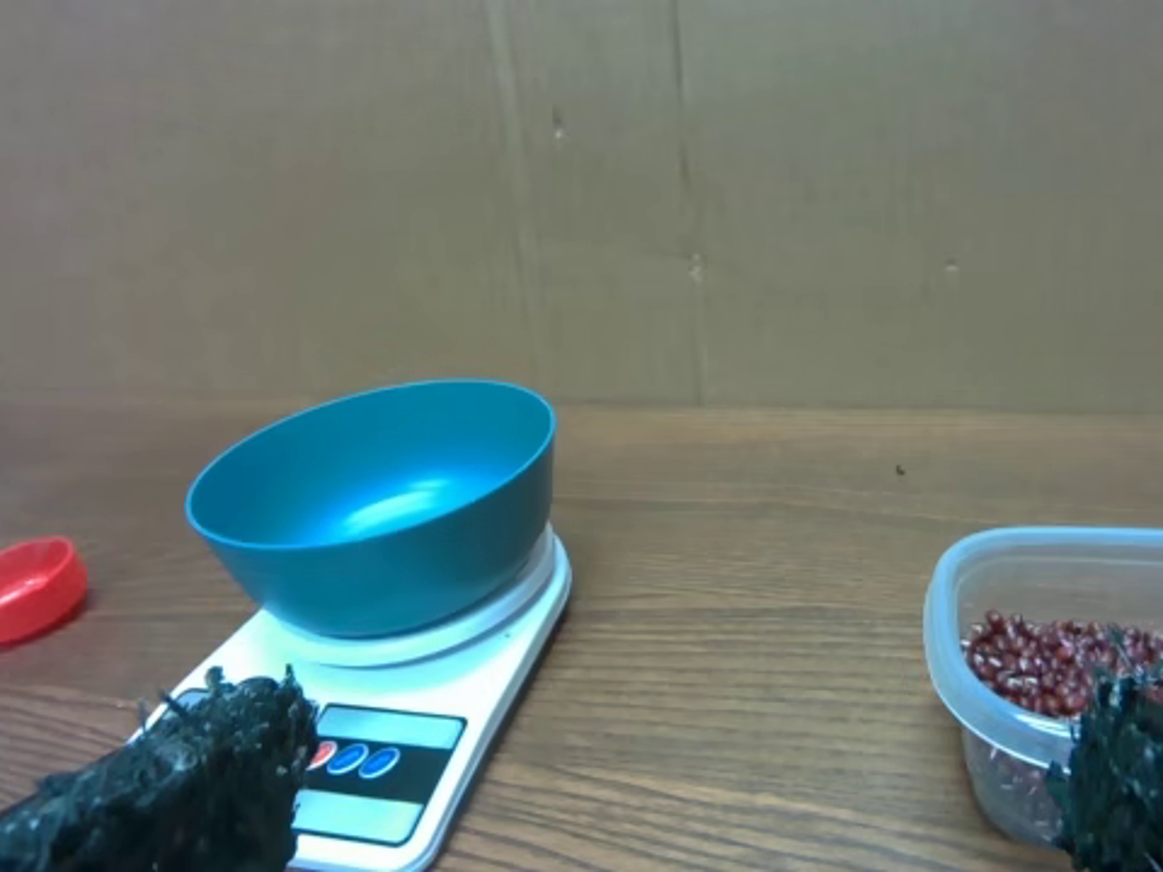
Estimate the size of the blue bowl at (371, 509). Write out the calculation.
Actual size ≈ 13.5 cm
Edge pixels: (226, 564), (550, 456)
Size in the image = sqrt((550 - 226)^2 + (564 - 456)^2) = 342 px
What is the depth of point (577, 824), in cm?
29.6
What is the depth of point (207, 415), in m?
0.729
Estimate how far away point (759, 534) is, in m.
0.468
